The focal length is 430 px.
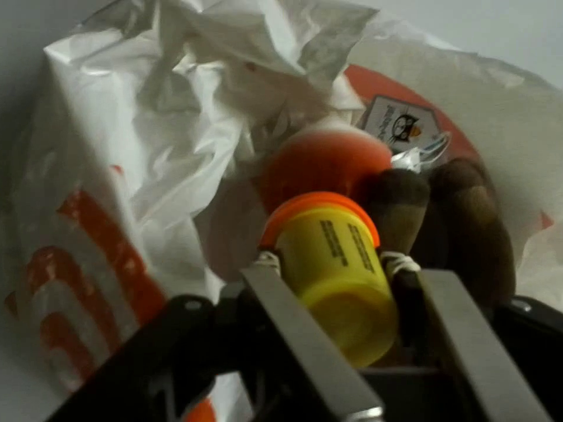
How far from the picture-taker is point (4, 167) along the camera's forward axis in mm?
388

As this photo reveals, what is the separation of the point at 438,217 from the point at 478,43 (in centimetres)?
13.5

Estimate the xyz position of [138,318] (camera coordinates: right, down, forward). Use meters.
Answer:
(-0.071, 0.053, 0.208)

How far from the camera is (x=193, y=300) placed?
0.372 feet

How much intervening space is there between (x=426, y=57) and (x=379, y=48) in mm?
30

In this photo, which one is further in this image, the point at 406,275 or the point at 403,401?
the point at 406,275

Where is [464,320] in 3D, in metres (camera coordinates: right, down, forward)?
(0.046, 0.028, 0.112)

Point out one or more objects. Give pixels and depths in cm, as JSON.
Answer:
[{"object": "pale tag", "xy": [399, 124], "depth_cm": 28.2}]

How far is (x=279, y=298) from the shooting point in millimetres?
114

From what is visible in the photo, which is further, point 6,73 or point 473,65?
point 6,73

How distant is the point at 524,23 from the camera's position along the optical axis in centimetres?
28.8

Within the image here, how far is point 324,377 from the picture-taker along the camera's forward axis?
0.082 m

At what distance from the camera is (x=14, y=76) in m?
0.374

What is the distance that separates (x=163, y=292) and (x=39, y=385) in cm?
31.2

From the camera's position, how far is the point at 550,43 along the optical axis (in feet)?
0.940

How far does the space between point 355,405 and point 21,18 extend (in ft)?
1.410

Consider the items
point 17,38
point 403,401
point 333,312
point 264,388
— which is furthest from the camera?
point 17,38

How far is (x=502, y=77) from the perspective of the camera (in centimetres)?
27.6
